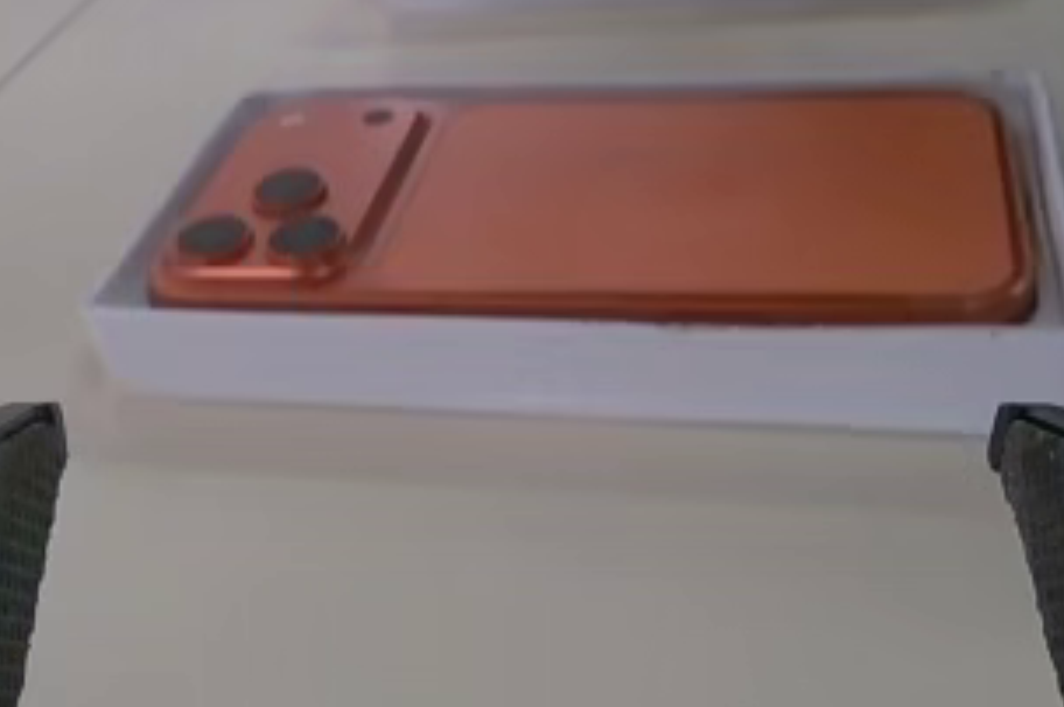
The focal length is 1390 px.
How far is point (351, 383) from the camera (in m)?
0.262
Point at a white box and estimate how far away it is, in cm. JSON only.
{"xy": [484, 365], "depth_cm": 25.3}
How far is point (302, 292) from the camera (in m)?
0.263
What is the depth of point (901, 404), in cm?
22.8
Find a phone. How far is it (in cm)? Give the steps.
Location: (866, 201)
Opposite edges: (187, 208), (1027, 208)
Span in the image = 1027 - 187 = 840 px
Actual span ≈ 16.2 cm
Depth = focal length * actual span / span in the image = 1390 * 16.2 / 840 = 26.8 cm
